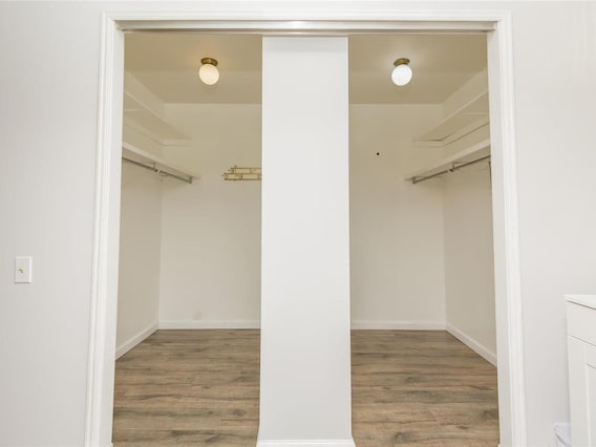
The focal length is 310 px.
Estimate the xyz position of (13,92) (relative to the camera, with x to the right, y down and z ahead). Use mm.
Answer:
(-1325, -608, 1405)

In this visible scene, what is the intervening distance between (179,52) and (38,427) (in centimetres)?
254

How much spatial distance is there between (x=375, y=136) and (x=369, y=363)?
2458 mm

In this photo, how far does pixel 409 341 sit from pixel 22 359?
306 centimetres

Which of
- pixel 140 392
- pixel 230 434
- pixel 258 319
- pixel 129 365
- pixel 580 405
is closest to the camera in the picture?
pixel 580 405

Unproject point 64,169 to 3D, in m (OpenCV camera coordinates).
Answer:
(-1.08, -0.25, 1.40)

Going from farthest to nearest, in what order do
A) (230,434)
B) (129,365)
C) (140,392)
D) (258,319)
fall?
(258,319)
(129,365)
(140,392)
(230,434)

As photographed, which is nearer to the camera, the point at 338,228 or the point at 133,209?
the point at 338,228

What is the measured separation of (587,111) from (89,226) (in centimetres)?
235

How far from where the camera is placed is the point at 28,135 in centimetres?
140

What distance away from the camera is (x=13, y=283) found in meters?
1.38

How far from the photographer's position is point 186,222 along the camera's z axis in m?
3.58

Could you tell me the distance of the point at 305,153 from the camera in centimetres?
157

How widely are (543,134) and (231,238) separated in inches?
116

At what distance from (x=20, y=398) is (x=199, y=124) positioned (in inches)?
117

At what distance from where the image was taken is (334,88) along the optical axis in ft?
5.20

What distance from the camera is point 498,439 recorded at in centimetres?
169

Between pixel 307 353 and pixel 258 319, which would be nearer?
pixel 307 353

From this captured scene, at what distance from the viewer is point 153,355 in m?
2.78

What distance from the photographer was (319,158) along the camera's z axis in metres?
1.57

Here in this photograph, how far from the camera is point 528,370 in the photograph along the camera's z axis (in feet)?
4.55

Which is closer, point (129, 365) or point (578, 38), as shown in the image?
point (578, 38)

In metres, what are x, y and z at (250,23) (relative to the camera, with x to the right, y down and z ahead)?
(-0.23, -0.95, 1.46)
